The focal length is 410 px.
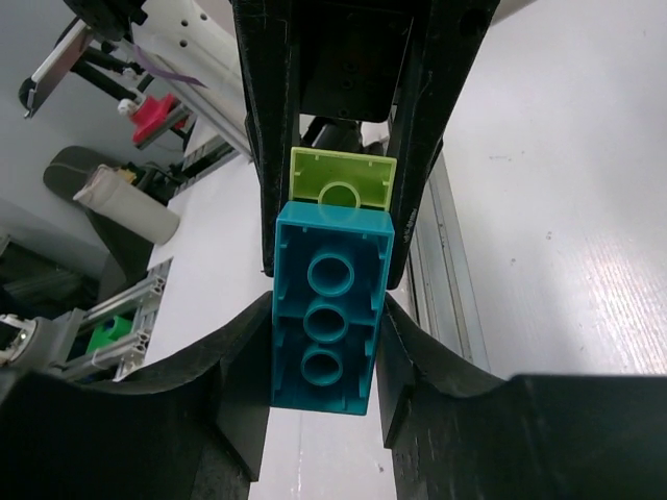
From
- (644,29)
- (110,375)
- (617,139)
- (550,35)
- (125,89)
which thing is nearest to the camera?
(617,139)

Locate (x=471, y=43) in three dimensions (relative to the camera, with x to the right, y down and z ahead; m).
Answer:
(0.037, -0.058, 0.116)

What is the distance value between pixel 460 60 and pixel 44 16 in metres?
2.674

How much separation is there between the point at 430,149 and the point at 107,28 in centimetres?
40.9

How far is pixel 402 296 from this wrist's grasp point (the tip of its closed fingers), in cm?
31.2

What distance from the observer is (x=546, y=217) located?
40.5 centimetres

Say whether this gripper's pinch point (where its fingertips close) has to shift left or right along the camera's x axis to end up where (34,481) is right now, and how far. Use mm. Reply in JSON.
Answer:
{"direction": "left", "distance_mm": 19}

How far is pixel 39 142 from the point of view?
94.85 inches

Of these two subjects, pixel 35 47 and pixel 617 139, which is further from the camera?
pixel 35 47

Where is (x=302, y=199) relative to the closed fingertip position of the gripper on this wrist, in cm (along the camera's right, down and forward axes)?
(-0.7, -3.4, -2.1)

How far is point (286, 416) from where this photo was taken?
0.469 metres

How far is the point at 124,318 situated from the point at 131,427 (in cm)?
90.1

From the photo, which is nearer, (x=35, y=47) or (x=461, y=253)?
(x=461, y=253)

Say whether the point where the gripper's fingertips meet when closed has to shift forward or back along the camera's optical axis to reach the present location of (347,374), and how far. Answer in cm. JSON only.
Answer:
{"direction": "back", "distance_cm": 1.9}

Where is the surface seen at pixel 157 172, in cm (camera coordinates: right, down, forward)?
(-119.9, -48.5, 264.3)

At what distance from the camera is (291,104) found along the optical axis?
122 mm

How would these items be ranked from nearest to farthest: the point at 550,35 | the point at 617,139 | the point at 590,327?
the point at 590,327 < the point at 617,139 < the point at 550,35

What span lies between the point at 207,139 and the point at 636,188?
3.151 feet

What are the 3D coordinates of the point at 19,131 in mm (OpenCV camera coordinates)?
(-1866, -666, 2335)

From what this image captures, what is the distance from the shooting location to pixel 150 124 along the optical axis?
1.330 m

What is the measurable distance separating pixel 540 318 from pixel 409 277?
0.147 m

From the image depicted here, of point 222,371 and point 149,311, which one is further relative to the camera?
point 149,311

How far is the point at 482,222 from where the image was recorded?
0.446 meters

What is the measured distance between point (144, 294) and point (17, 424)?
84.2 centimetres

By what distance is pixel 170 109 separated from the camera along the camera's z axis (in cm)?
134.9

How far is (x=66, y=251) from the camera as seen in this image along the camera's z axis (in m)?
2.607

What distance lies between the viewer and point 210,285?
70.2 cm
